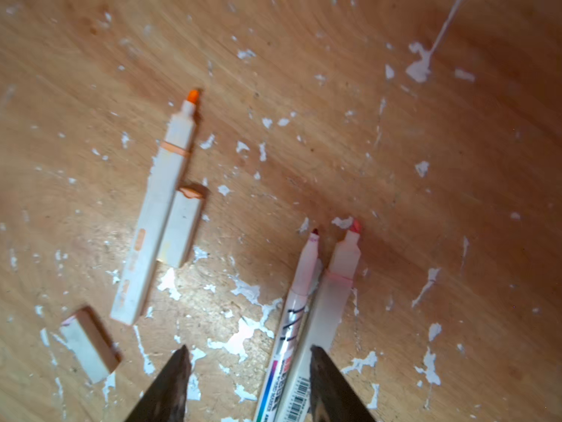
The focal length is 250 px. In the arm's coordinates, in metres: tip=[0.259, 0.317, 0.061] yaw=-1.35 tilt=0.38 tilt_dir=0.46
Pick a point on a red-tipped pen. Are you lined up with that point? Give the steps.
Red-tipped pen: pixel (337, 280)
Going straight down, the gripper lands at: (254, 306)
Offset right in the picture ~ 0.041 m
Offset up in the picture ~ 0.018 m
Picture right, in the arm's axes = (cos(yaw), sin(yaw)) = (cos(-1.35), sin(-1.35)) = (0.219, -0.976)
Picture up, in the arm's axes = (-sin(yaw), cos(yaw)) = (0.976, 0.219)
Move = offset right * picture right + offset up * picture up = 0.041 * (0.219, -0.976) + 0.018 * (0.976, 0.219) = (0.027, -0.036) m
New position = tip + move = (0.259, 0.317) + (0.027, -0.036) = (0.286, 0.281) m
Distance to move = sqrt(0.027**2 + (-0.036)**2) = 0.045 m
Lined up (within 0.02 m)? 0.045 >= 0.02, so no
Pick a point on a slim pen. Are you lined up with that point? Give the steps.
Slim pen: pixel (300, 287)
Going straight down, the gripper lands at: (254, 306)
Offset right in the picture ~ 0.023 m
Offset up in the picture ~ 0.013 m
Picture right, in the arm's axes = (cos(yaw), sin(yaw)) = (cos(-1.35), sin(-1.35)) = (0.219, -0.976)
Picture up, in the arm's axes = (-sin(yaw), cos(yaw)) = (0.976, 0.219)
Move = offset right * picture right + offset up * picture up = 0.023 * (0.219, -0.976) + 0.013 * (0.976, 0.219) = (0.018, -0.020) m
New position = tip + move = (0.259, 0.317) + (0.018, -0.020) = (0.277, 0.297) m
Distance to move = sqrt(0.018**2 + (-0.020)**2) = 0.027 m
Lined up (within 0.02 m)? 0.027 >= 0.02, so no
